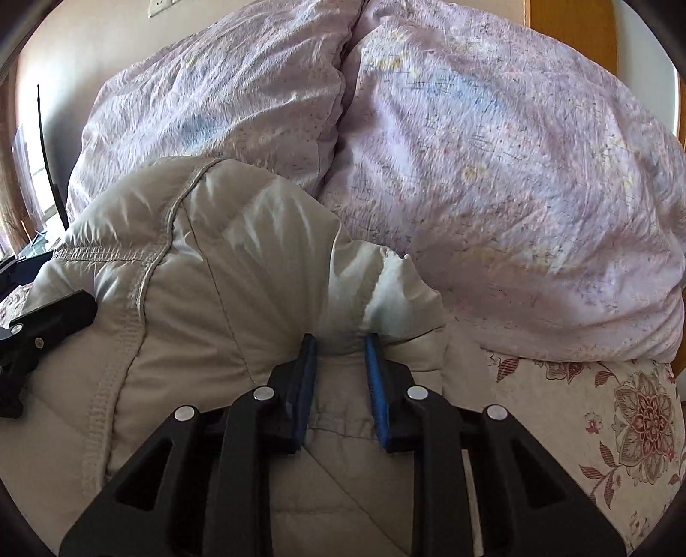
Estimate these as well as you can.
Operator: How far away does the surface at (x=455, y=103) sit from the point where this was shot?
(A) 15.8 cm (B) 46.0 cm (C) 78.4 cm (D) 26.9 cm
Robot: A
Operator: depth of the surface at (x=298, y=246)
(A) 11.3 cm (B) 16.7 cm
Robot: A
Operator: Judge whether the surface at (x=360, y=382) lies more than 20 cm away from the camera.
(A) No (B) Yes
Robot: A
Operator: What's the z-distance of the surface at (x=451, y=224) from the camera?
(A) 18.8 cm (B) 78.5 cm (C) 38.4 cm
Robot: A
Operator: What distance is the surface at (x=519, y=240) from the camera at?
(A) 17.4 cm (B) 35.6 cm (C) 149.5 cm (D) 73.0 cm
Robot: A
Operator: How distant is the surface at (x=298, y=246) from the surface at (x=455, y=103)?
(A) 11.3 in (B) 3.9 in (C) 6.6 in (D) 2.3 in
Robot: C
